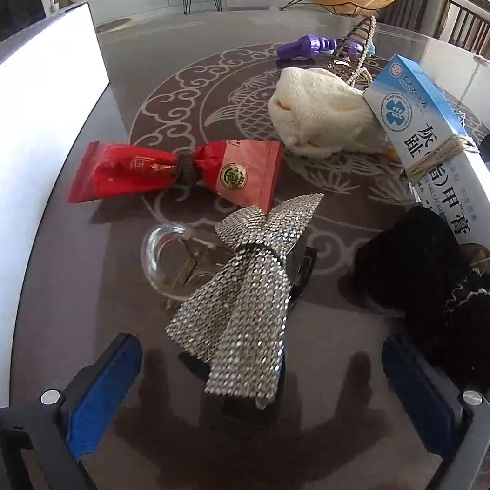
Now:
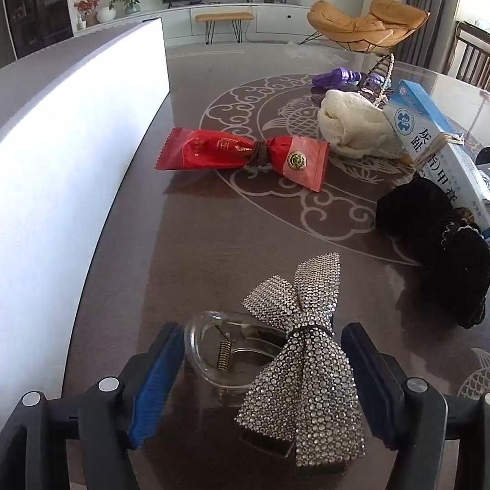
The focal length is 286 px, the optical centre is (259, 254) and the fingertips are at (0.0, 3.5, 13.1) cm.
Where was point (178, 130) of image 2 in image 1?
[95, 145]
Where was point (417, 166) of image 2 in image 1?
[412, 176]
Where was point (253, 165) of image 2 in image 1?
[181, 184]
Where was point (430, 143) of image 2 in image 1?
[436, 147]
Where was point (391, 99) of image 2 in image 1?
[378, 79]
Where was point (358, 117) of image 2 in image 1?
[321, 106]
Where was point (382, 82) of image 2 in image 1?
[360, 51]
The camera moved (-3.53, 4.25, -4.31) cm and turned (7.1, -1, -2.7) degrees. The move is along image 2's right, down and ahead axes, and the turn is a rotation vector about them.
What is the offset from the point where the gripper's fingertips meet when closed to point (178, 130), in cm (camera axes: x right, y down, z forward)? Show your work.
Same point in image 1: (95, 145)
Lens distortion: too large to triangulate
Depth: about 20.2 cm
Right of the camera: about -6.3 cm
Down from the camera: about -9.7 cm
From the fingertips = (right, down, depth) - fingertips = (-6.3, -9.7, 20.2) - (0.0, 3.5, 13.1) = (-6.3, -13.2, 7.1) cm
Between the fingers? no
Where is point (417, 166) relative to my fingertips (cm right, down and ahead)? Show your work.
Same point in image 1: (412, 176)
Lens distortion: too large to triangulate
Depth: about 18.0 cm
Right of the camera: about 11.6 cm
Down from the camera: about -6.5 cm
From the fingertips = (right, down, depth) - fingertips = (11.6, -6.5, 18.0) - (0.0, 3.5, 13.1) = (11.6, -10.0, 4.9) cm
Between the fingers? no
